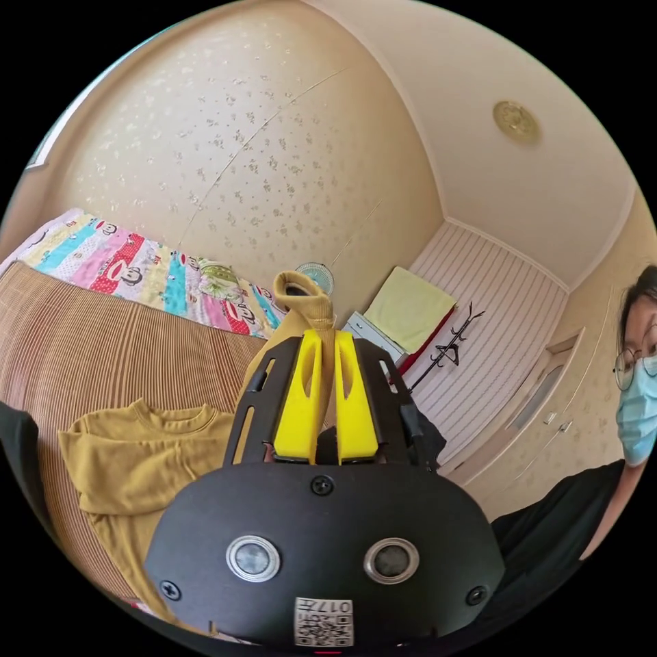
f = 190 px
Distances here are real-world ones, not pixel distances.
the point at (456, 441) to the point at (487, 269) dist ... 3.26 meters.
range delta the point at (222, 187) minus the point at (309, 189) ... -0.51 meters.
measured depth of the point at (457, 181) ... 2.38 meters.
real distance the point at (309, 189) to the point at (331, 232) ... 0.68 meters.
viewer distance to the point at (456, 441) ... 2.71 meters.
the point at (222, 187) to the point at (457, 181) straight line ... 3.78 meters.
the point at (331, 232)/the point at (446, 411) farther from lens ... The point at (446, 411).
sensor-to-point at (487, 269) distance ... 2.87 meters.
